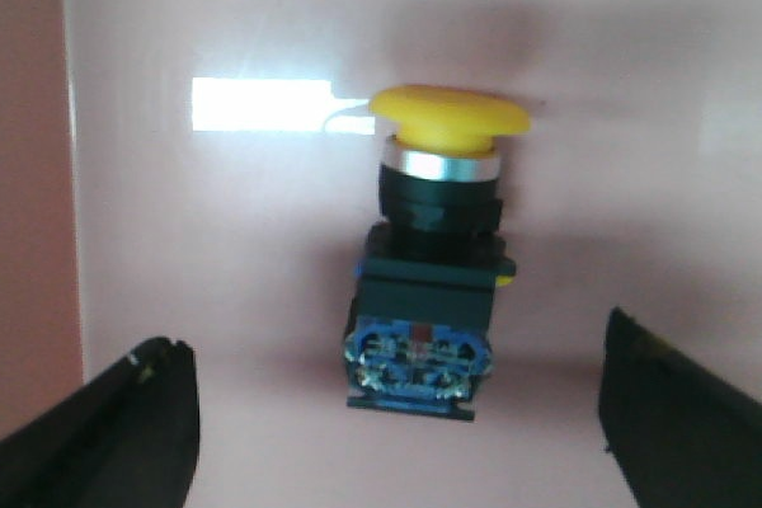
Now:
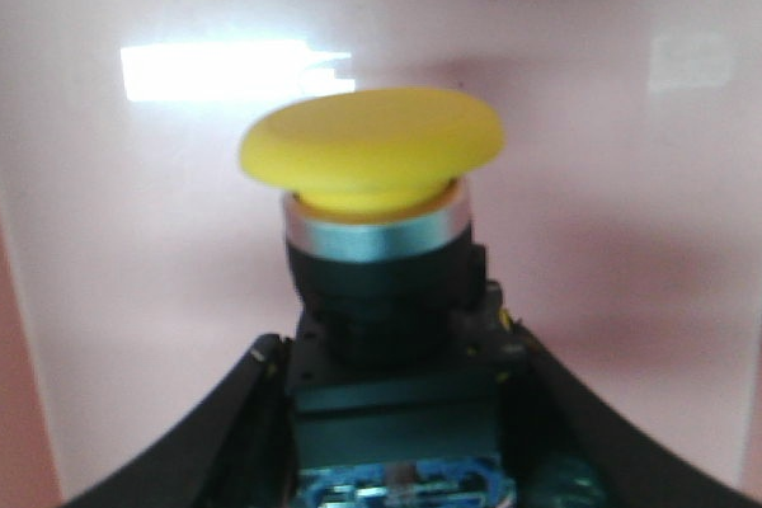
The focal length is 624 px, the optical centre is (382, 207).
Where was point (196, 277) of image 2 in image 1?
[268, 271]
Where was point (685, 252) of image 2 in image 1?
[752, 281]
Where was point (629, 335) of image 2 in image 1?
hidden
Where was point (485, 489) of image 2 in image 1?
on the gripper
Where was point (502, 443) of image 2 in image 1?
on the gripper
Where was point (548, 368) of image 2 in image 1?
on the gripper
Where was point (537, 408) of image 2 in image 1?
on the gripper
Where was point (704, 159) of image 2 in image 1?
out of view
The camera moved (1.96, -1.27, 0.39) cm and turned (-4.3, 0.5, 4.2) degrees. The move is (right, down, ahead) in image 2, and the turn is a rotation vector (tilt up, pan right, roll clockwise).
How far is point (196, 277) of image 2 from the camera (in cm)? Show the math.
In image 1: (268, 271)
Lens distortion: small
With the camera's turn undone = (268, 271) rotated by (4.3, -0.5, -4.2) degrees = (266, 232)
Disparity in x = 266 − 196 = 70 px
Pixels from centre = 266 − 382 = -116 px
Depth = (focal length × move right − pixels from centre × move ahead) ÷ disparity = (624 × 1.96 − (-116) × 0.39) ÷ 70 = (1223.04 − (-45.24)) ÷ 70 = 1268.28 ÷ 70 = 18.1 cm
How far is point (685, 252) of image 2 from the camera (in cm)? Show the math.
In image 1: (752, 281)
Lens distortion: small
With the camera's turn undone = (752, 281) rotated by (4.3, -0.5, -4.2) degrees = (746, 207)
Disparity in x = 746 − 685 = 61 px
Pixels from centre = 746 − 382 = 364 px
Depth = (focal length × move right − pixels from centre × move ahead) ÷ disparity = (624 × 1.96 − 364 × 0.39) ÷ 61 = (1223.04 − 141.96) ÷ 61 = 1081.08 ÷ 61 = 17.7 cm
